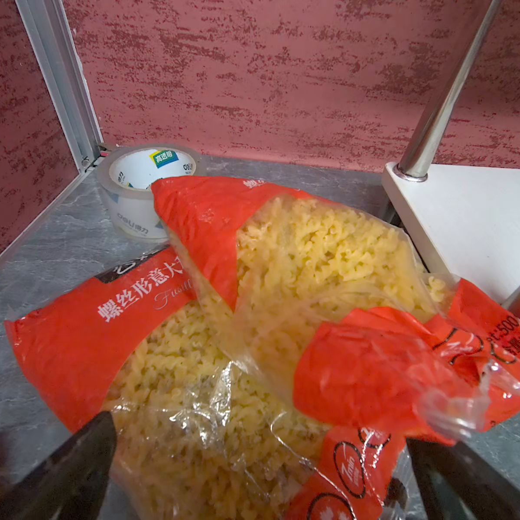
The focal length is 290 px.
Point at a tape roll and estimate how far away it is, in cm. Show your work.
Pixel: (132, 167)
Edges: (117, 228), (165, 144)
Size in pixels = sqrt((165 - 117)**2 + (228 - 144)**2) = 97 px
Physical size ~ 10.2 cm
Depth = focal length * physical size / size in pixels = 290 * 10.2 / 97 = 30.5 cm
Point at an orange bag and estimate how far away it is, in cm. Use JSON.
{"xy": [389, 385], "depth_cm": 7.1}
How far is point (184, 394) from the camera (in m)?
0.14
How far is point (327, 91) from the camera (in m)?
0.38
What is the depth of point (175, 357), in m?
0.15
